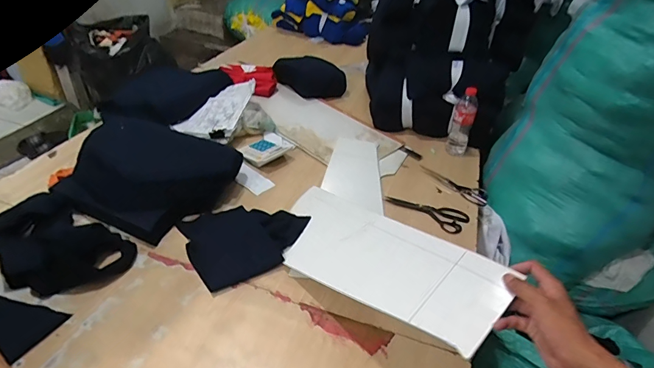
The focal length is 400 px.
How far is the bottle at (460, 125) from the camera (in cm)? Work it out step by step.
Opposite edges: (472, 86), (452, 155)
Actual size: about 22.4 cm
Apparent size = sqrt((472 - 452)^2 + (155 - 86)^2) = 72 px
Depth = focal length * actual size / apparent size = 400 * 22.4 / 72 = 124.4 cm
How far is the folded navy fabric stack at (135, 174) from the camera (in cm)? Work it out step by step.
Opposite edges: (81, 144), (215, 206)
Actual size: about 37.4 cm
Apparent size = sqrt((215 - 81)^2 + (206 - 144)^2) = 148 px
Depth = focal length * actual size / apparent size = 400 * 37.4 / 148 = 101.1 cm
